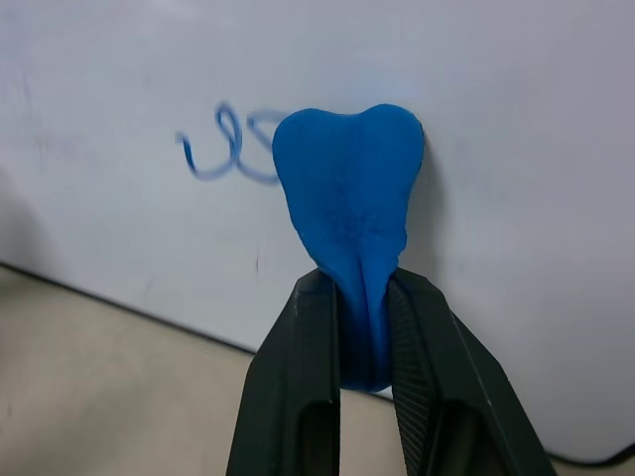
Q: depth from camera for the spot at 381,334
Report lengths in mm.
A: 87
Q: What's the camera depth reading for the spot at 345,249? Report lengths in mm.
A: 93
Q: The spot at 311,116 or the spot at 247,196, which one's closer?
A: spot at 311,116
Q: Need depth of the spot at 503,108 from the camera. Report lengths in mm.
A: 94
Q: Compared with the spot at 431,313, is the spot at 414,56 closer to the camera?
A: no
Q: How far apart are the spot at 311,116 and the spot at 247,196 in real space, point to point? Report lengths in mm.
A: 45
